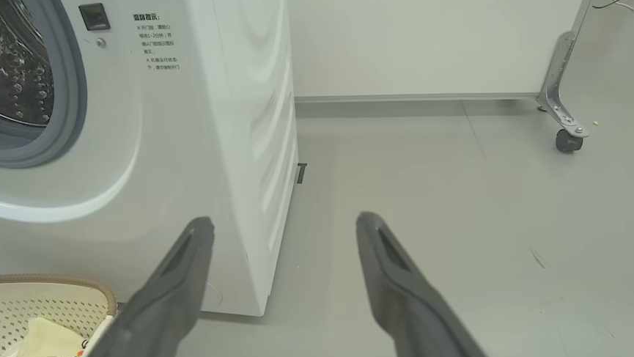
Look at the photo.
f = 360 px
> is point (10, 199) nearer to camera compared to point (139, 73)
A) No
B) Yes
A
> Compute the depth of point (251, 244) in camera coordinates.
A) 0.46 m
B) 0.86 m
A
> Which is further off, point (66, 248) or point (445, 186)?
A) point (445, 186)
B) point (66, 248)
A
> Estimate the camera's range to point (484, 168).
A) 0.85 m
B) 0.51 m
A
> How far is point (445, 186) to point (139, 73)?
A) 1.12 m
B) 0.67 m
B
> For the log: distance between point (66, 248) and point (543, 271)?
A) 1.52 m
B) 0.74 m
B
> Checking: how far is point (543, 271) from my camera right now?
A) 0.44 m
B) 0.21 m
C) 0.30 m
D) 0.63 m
D
